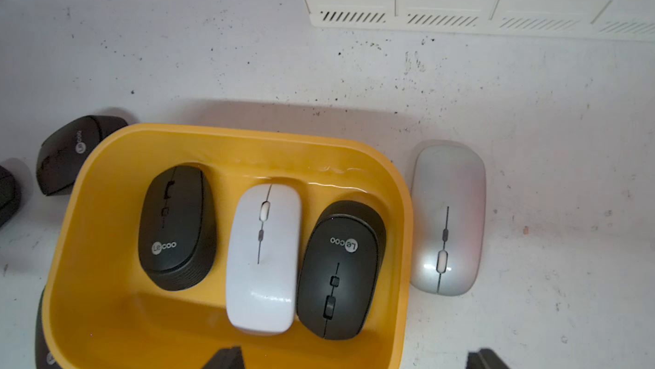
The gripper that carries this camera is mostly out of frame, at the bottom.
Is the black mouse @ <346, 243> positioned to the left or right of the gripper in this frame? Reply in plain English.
Relative to the gripper, the black mouse @ <346, 243> is on the left.
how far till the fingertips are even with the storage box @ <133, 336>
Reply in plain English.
Only counting the approach direction, the storage box @ <133, 336> is forward of the fingertip plane by 10.7 cm.
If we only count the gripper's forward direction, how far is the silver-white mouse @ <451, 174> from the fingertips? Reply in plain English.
The forward offset of the silver-white mouse @ <451, 174> from the gripper's fingertips along the gripper's pointing direction is 16.5 cm.
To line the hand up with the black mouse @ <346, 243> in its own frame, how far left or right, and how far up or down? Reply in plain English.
In the gripper frame, pointing the fingers straight at the black mouse @ <346, 243> calls for a shift of 1.3 cm to the left and 4.9 cm down.
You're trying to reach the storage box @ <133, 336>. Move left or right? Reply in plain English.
In this image, the storage box @ <133, 336> sits on the gripper's left.
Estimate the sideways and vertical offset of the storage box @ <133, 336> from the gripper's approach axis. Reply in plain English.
Aligning the claw with the storage box @ <133, 336> in the gripper's frame takes 18.1 cm to the left and 11.7 cm down.
